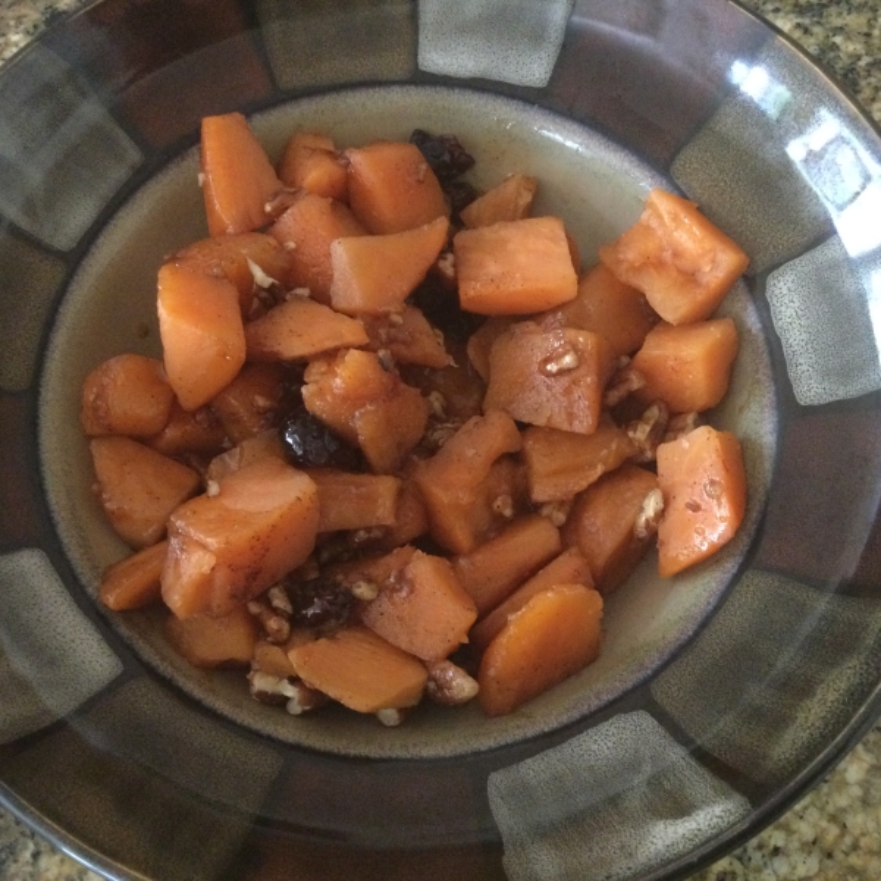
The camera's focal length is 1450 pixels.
[INFO] the diced squash piece located at x=240, y=539 est. width: 2.2 centimeters.
[INFO] the orange squash cube located at x=676, y=259 width across: 2.5 centimeters.
[INFO] the nut piece located at x=649, y=430 width across: 0.8 centimeters.
[INFO] longer object the nut piece located at x=649, y=430 vs the diced squash piece located at x=240, y=539: The diced squash piece.
[INFO] the diced squash piece located at x=240, y=539 depth value: 27.9 centimeters.
